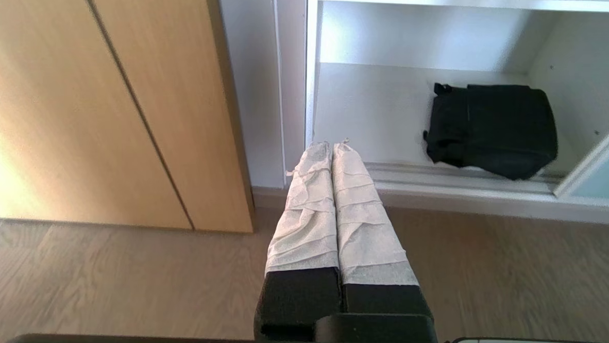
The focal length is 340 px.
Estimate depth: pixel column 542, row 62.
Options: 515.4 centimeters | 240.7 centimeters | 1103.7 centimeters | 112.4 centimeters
112.4 centimeters
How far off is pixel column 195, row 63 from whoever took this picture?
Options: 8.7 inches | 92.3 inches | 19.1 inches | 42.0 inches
19.1 inches
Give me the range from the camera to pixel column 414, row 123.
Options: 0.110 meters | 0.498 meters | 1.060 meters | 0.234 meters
1.060 meters
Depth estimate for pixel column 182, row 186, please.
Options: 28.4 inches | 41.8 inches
28.4 inches
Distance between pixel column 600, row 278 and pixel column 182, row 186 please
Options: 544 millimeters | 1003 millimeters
1003 millimeters
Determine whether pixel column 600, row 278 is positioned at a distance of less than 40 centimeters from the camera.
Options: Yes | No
No
